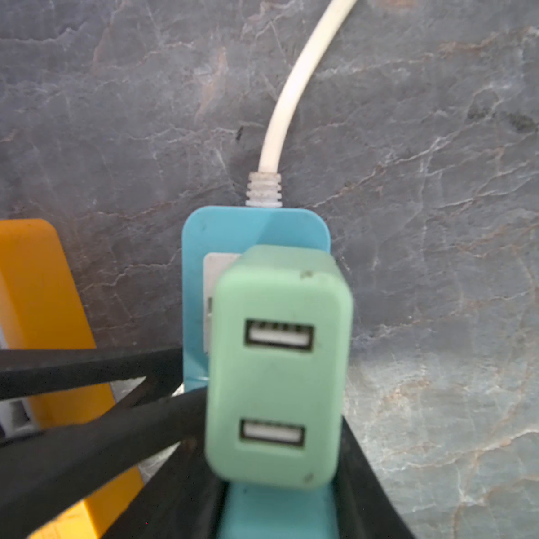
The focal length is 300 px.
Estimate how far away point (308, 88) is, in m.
0.120
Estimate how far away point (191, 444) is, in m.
0.089
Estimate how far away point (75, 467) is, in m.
0.063
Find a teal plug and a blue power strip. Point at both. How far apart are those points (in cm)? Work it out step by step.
Teal plug: at (281, 307), depth ≈ 5.3 cm
Blue power strip: at (263, 511), depth ≈ 6.3 cm
Gap in the image plane ≈ 4.1 cm
Depth gap = 6.3 - 5.3 = 1.0 cm
Distance = √(gap in the image plane² + depth gap²) = √(4.1² + 1.0²) = 4.2 cm
